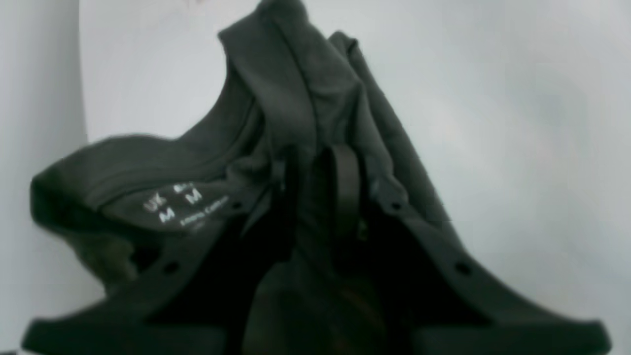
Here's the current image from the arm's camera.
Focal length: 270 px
Q1. The t-shirt at (296, 84) is how far from the camera, in inches? A rough figure will do. Answer in a sentence.
A1. The distance between the lens and the t-shirt at (296, 84) is 5 inches.

Q2. Of the two, point (438, 92) and point (579, 134), which is closest to the camera? Answer in a sentence.
A2. Of point (438, 92) and point (579, 134), the lower depth value goes to point (579, 134).

Q3. Who is nearer to the camera, point (390, 24) or point (516, 75)? Answer in a sentence.
A3. The nearer to the camera, of point (390, 24) and point (516, 75), is point (516, 75).

